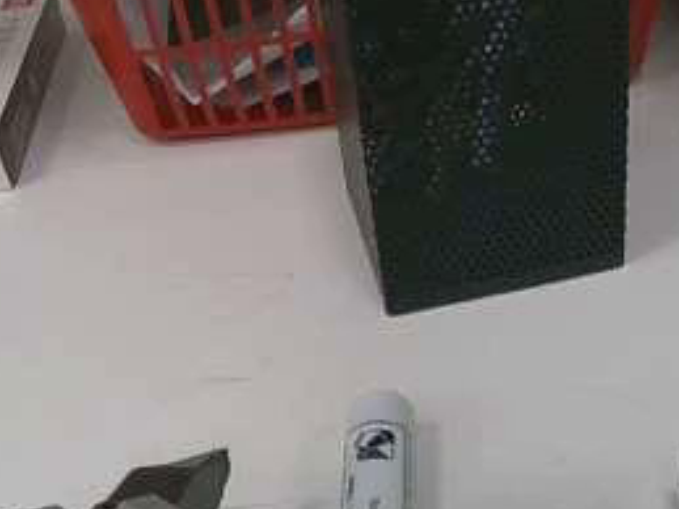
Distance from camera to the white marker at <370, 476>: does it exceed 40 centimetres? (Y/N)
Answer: N
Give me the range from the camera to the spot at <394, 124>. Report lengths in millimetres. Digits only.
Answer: 254
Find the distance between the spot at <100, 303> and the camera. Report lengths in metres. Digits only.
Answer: 0.318
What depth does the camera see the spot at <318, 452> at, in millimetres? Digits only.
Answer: 255
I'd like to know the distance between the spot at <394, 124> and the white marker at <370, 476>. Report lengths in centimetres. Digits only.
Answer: 8.5
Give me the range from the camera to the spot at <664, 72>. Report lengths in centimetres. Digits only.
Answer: 38.5
